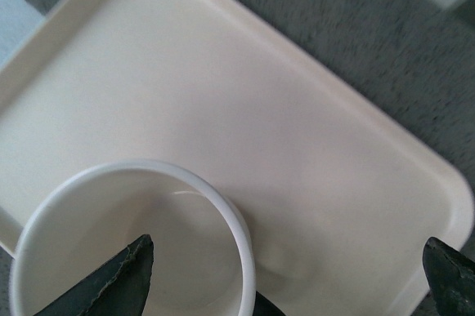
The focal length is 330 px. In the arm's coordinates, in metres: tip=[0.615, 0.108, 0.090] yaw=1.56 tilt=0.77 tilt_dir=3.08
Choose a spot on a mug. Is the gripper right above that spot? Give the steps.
Mug: at (199, 255)
Going straight down, the gripper lands at: (263, 249)
Error right in the image ≈ -0.041 m
Error up in the image ≈ -0.004 m
Image right, in the arm's axes = (cos(yaw), sin(yaw)) = (cos(1.56), sin(1.56)) = (0.011, 1.000)
Image up, in the arm's axes = (-sin(yaw), cos(yaw)) = (-1.000, 0.011)
Move = error right × image right + error up × image up = -0.041 × (0.011, 1.000) + (-0.004) × (-1.000, 0.011) = (0.004, -0.041) m
New position = tip + move = (0.615, 0.108) + (0.004, -0.041) = (0.619, 0.067) m
Length of the move = √(0.004² + (-0.041)²) = 0.041 m
Lined up (within 0.02 m)? 0.041 ≥ 0.02, so no
